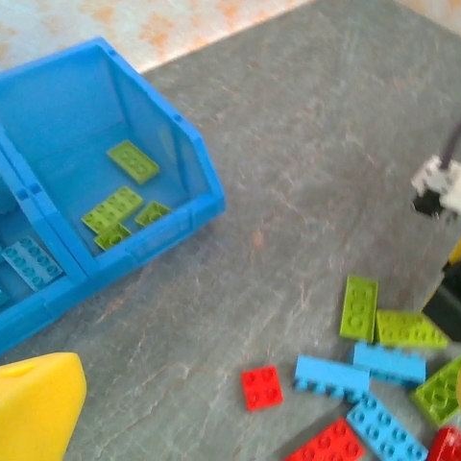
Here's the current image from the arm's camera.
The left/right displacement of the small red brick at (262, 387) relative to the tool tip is 6 mm left.
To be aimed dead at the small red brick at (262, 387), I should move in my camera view down.
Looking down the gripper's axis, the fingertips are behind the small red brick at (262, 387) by 167 mm.
